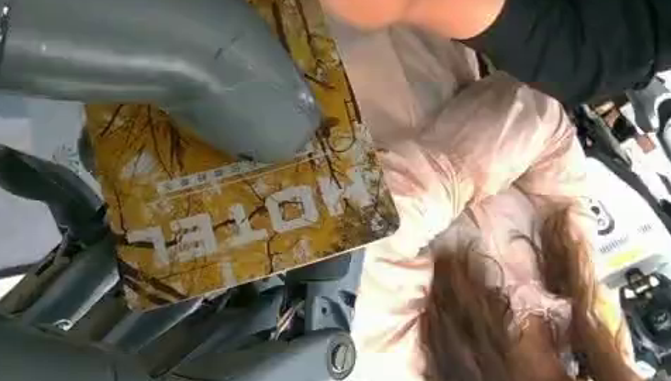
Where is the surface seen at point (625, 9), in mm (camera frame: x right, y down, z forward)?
(266, -167, 583)

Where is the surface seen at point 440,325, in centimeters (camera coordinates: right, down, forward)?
(12.4, 16.0, 72.3)

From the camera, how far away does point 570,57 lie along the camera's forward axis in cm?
58.8

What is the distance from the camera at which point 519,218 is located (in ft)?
2.66

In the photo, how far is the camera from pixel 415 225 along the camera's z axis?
628 millimetres

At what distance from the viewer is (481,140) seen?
69.0 centimetres

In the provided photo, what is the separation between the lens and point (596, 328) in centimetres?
81.6

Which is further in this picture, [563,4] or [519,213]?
[519,213]

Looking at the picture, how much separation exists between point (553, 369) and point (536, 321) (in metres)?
0.06

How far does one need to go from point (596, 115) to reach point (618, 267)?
0.51 m

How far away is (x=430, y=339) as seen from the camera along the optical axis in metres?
0.72

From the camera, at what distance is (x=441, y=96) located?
0.76 meters

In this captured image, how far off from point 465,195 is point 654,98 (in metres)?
1.51

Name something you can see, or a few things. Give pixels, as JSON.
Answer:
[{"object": "card", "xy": [236, 175]}]

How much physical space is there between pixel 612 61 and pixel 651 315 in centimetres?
163.1

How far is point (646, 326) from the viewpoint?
198.4cm
